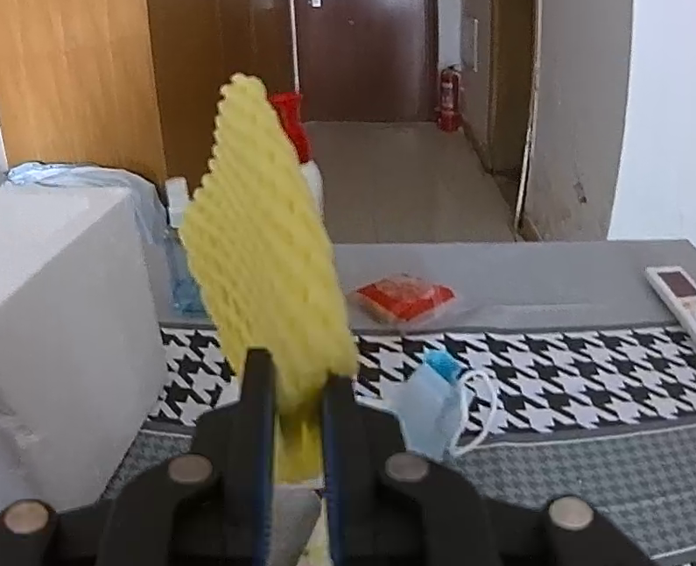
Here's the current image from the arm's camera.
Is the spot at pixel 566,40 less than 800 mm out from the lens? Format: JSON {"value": false}
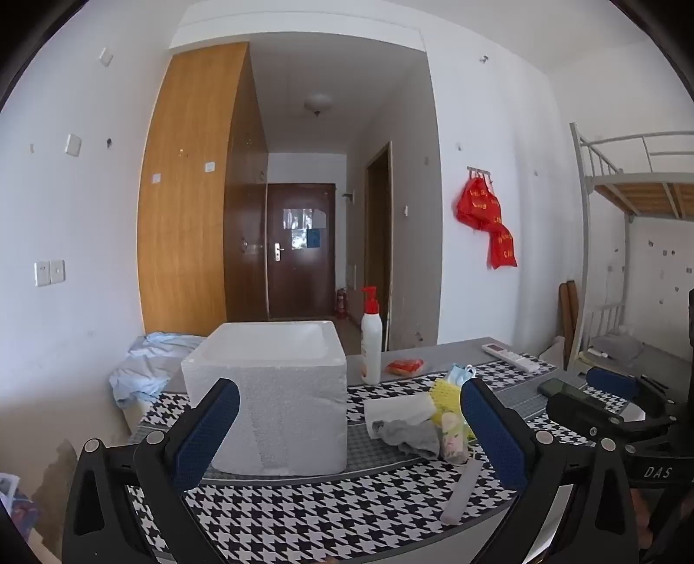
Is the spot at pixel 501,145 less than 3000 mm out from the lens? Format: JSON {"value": true}
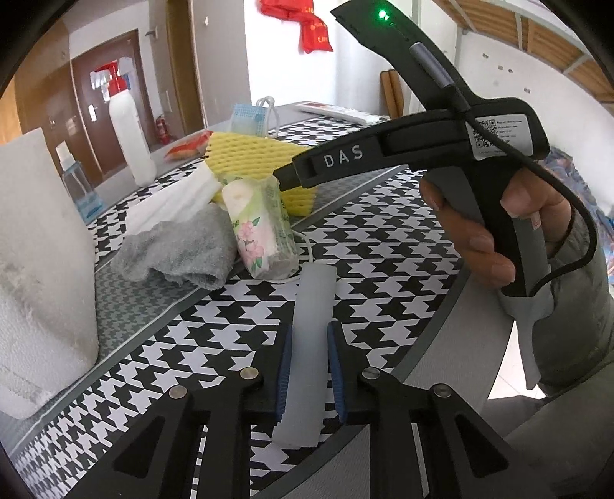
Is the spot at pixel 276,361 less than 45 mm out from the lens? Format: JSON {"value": false}
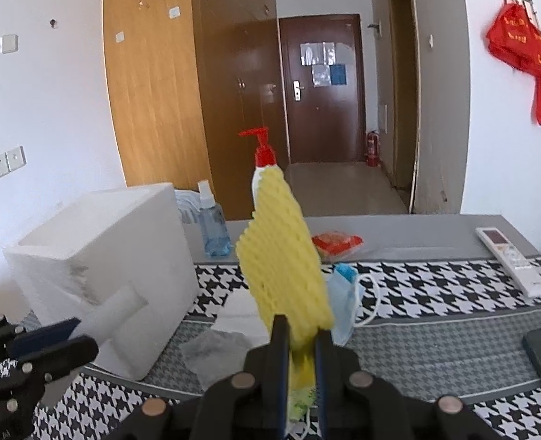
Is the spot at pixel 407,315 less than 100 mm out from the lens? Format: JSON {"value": false}
